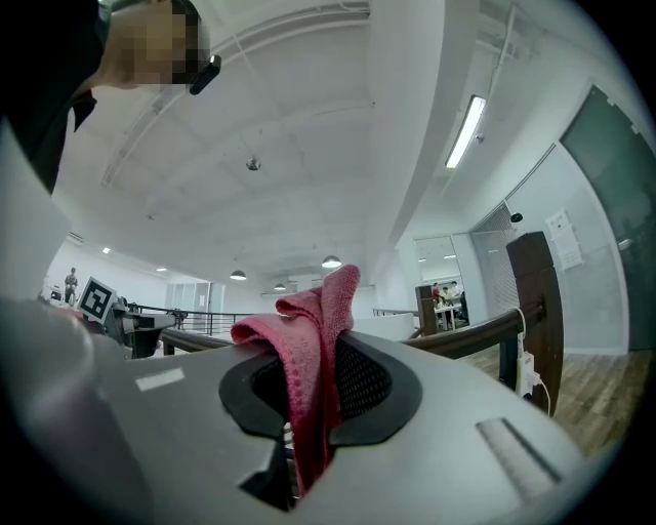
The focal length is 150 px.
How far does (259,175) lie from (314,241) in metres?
2.601

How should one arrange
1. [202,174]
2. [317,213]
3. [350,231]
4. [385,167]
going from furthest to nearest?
1. [350,231]
2. [317,213]
3. [202,174]
4. [385,167]

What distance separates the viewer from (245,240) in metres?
4.413

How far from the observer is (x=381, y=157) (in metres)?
1.730

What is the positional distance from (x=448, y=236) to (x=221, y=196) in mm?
4664

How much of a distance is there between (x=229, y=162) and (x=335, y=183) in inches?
77.70

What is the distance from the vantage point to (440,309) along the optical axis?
3.558 meters

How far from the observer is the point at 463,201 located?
2.285 metres

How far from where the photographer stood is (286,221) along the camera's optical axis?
3.827 meters

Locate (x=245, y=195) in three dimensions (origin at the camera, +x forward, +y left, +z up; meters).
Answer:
(2.888, 1.711, 1.288)

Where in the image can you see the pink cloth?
[308, 308]

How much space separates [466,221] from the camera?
7.614ft

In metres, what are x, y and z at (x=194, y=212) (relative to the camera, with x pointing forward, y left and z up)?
(3.028, 3.275, 1.086)

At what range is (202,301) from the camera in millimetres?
5095

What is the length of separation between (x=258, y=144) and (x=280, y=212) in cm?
169.0

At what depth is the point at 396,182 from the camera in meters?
1.472

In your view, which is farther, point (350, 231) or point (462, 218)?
point (350, 231)

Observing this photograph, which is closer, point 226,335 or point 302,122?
point 302,122
